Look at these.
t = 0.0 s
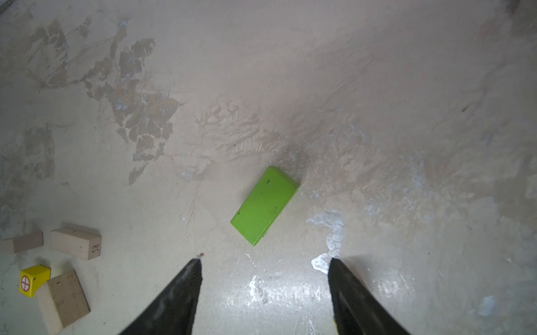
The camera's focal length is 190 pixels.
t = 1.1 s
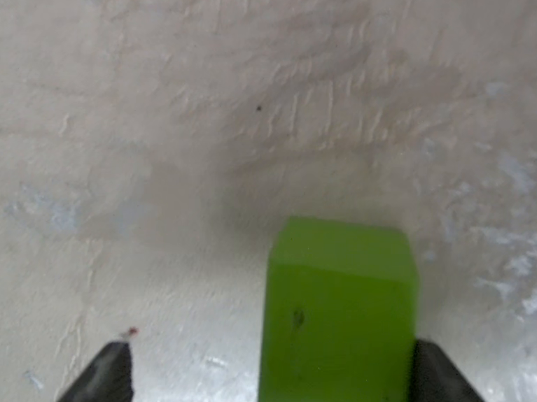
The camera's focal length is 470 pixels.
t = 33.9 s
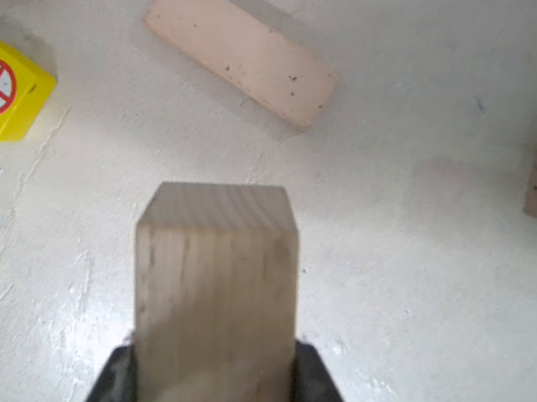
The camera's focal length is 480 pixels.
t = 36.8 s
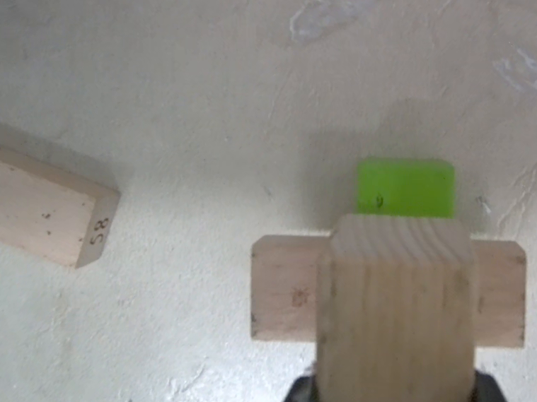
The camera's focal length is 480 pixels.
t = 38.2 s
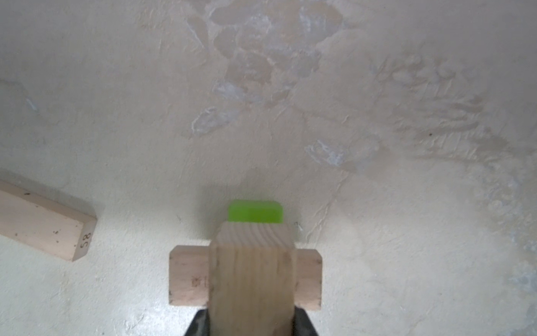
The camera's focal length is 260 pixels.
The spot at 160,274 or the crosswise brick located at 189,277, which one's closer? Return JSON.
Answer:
{"value": "crosswise brick located at 189,277"}
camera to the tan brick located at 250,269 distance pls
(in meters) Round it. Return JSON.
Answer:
{"value_m": 0.08}
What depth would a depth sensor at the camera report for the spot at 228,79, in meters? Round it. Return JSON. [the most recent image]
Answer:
{"value_m": 0.17}
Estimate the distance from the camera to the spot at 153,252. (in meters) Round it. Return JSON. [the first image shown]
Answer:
{"value_m": 0.23}
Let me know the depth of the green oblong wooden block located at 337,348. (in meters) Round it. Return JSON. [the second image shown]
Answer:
{"value_m": 0.10}
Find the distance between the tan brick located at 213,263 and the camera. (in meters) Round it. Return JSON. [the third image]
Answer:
{"value_m": 0.09}
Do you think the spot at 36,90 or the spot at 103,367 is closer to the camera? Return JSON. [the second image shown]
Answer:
{"value": "spot at 103,367"}
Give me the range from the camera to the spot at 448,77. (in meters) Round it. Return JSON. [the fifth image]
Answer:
{"value_m": 0.18}
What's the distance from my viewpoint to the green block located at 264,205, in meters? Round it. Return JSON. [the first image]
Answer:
{"value_m": 0.16}
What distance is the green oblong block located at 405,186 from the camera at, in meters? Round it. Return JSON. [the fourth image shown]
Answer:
{"value_m": 0.14}
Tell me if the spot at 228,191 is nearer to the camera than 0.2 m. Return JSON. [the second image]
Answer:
{"value": true}
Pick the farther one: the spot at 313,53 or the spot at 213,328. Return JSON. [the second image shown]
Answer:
{"value": "spot at 213,328"}
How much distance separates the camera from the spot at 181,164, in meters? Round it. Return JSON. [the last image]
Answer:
{"value_m": 0.16}
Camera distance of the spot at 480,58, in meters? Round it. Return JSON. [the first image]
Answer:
{"value_m": 0.15}
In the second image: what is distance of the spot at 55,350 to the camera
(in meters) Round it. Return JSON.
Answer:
{"value_m": 0.15}
